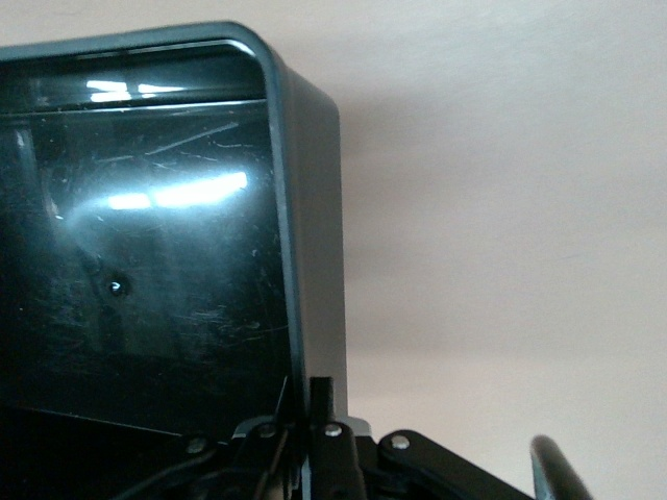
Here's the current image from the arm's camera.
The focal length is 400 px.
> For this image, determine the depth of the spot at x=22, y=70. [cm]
Its depth is about 14.6 centimetres.
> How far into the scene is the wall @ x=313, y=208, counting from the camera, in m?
About 0.136 metres.
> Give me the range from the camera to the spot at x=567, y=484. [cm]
Around 22.4 centimetres.
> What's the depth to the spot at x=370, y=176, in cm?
30.9 centimetres.
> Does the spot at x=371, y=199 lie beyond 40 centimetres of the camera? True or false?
False
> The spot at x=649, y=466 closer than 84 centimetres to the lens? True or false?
True
